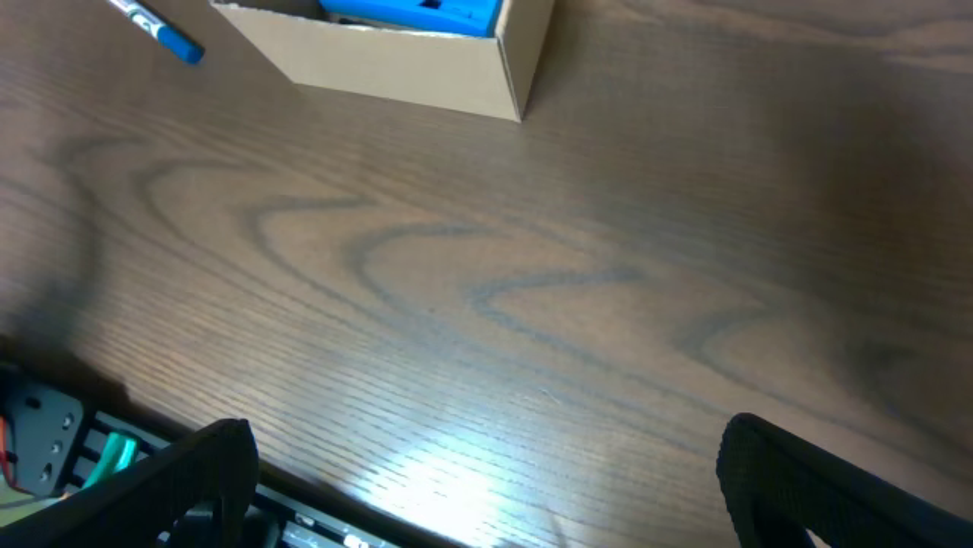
Before approaching the box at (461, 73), how far must I move horizontally and vertically to be lined up?
left 1.4 centimetres, up 5.6 centimetres
Along the approach direction, how far must the gripper still advance to reach the box?
approximately 25.5 centimetres
